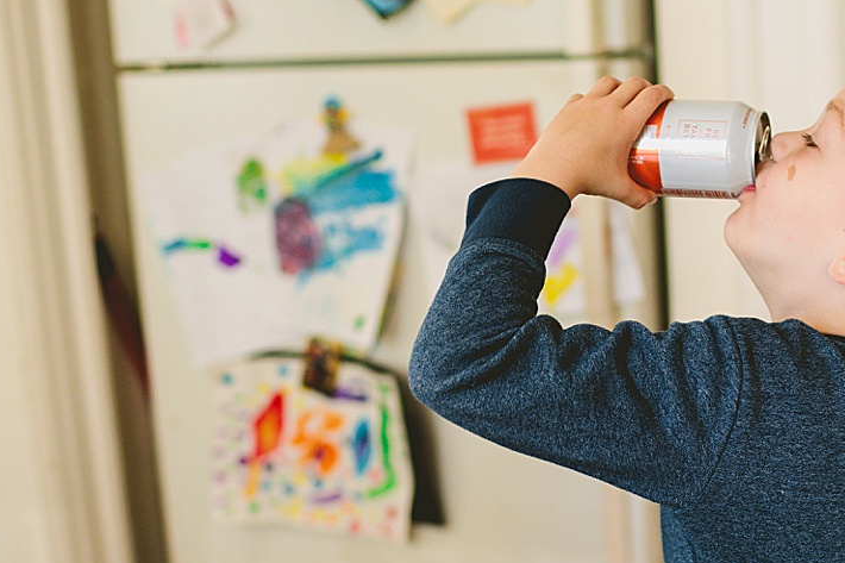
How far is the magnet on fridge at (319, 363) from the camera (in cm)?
189.5
